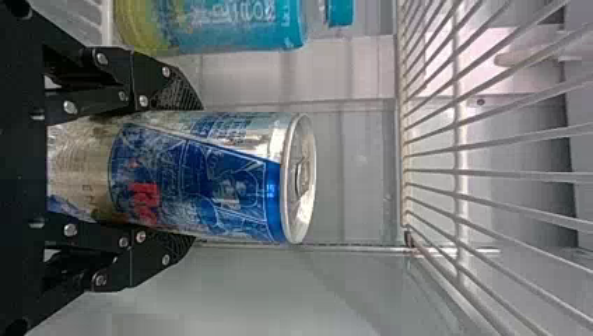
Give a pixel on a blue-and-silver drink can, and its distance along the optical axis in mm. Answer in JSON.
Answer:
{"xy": [210, 179], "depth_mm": 114}

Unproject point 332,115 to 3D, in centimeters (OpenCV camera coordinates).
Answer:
(4.2, -7.0, 41.4)

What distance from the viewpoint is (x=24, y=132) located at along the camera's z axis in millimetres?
81

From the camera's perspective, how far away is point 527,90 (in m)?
0.369

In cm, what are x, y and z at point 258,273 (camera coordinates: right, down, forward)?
(-4.1, 10.3, 29.1)

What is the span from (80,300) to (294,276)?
17.0 centimetres

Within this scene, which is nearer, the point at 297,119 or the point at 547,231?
the point at 297,119

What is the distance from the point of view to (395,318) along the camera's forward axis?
0.200 metres

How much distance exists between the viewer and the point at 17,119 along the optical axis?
3.13 inches

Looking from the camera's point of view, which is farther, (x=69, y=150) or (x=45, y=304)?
(x=69, y=150)

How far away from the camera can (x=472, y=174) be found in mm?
194

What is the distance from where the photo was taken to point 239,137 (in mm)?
115

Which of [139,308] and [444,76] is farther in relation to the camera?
[444,76]

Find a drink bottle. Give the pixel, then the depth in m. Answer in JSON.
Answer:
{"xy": [231, 24], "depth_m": 0.251}

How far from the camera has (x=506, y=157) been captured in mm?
389

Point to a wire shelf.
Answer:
[458, 150]

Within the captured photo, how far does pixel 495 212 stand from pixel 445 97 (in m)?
0.163

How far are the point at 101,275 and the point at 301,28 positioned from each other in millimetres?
229

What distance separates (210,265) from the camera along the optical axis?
1.042 feet

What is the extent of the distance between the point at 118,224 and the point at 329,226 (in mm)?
312
